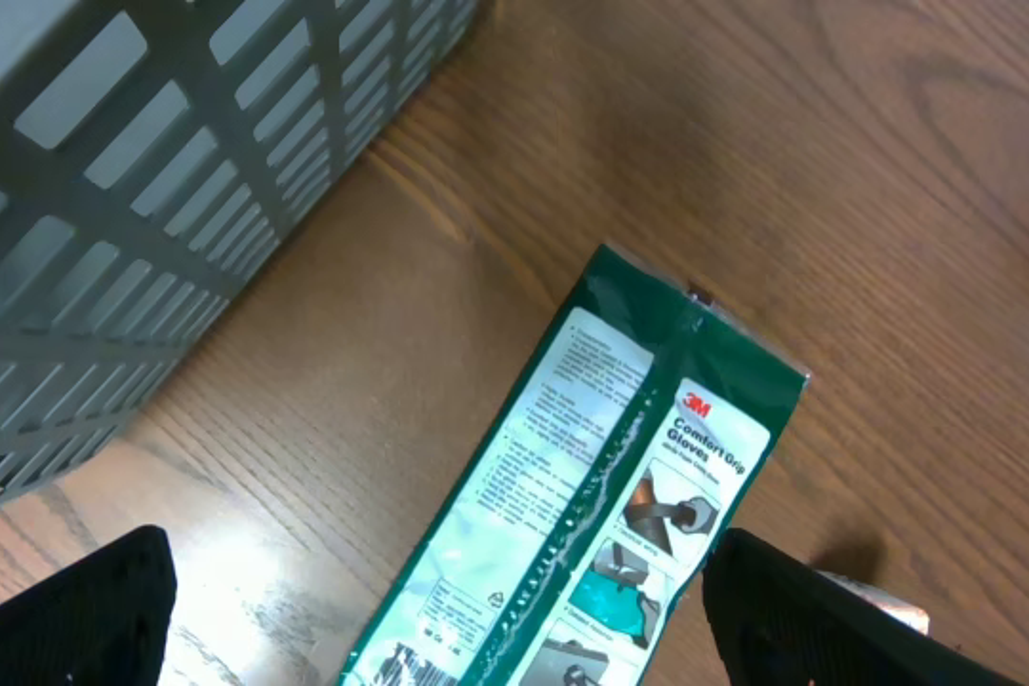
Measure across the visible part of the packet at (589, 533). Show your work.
Real size ≈ 12.8 cm
Edges: (471, 462), (681, 589)
Apparent size = √((681 − 471)² + (589 − 462)²) = 245 px
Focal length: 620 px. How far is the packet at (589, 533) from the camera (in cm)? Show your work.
Depth = focal length × real size ÷ apparent size = 620 × 12.8 ÷ 245 = 32.4 cm
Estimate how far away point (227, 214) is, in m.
0.200
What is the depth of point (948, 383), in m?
0.353
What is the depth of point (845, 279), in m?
0.356
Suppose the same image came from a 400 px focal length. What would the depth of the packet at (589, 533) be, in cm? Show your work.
Depth = focal length × real size ÷ apparent size = 400 × 12.8 ÷ 245 = 20.9 cm
